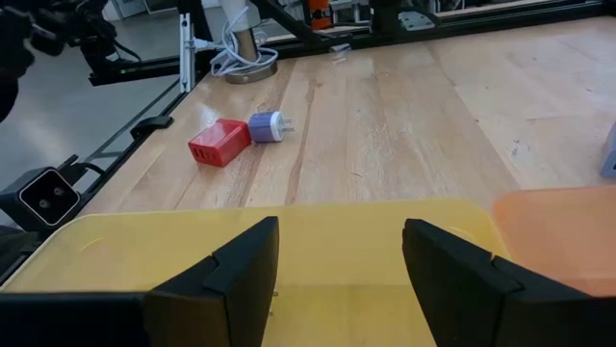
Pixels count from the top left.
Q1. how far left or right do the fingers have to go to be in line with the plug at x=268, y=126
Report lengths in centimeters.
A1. Something like 5.8 cm to the left.

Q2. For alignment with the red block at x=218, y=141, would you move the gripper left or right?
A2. Left, that's it.

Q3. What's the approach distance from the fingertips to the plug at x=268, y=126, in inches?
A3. The plug at x=268, y=126: 9.8 in.

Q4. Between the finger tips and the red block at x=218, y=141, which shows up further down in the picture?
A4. The finger tips are further down in the picture.

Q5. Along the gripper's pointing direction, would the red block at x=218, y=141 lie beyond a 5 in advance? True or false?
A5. True.

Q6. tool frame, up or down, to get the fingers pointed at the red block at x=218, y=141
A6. Shift down.

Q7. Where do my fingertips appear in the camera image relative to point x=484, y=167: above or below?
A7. The fingertips appear below point x=484, y=167 in the camera image.

